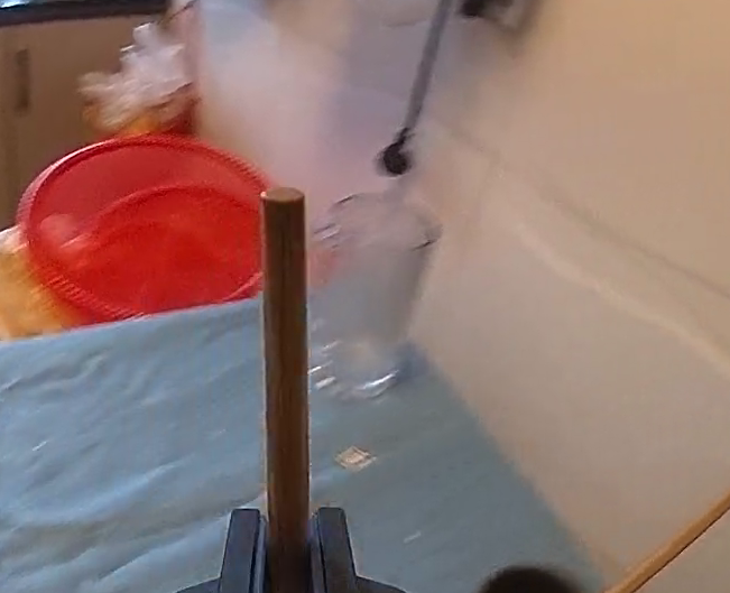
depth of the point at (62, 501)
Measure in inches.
16 inches.
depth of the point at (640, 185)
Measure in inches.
21 inches.
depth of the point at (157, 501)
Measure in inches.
17 inches.
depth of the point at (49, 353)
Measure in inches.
21 inches.
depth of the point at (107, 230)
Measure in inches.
37 inches.
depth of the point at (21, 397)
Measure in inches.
19 inches.
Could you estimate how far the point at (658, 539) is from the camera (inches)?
22 inches.
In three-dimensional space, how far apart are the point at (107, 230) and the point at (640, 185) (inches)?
28 inches.
